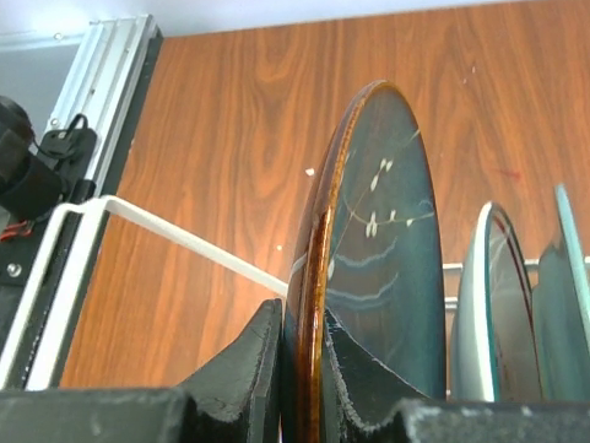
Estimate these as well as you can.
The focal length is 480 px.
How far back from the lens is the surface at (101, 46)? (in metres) 0.663
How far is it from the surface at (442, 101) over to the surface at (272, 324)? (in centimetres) 43.9
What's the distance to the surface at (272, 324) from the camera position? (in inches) 4.6
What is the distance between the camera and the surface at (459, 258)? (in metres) 0.413
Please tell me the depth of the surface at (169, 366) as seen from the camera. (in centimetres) 42.3
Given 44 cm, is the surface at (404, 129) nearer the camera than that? yep
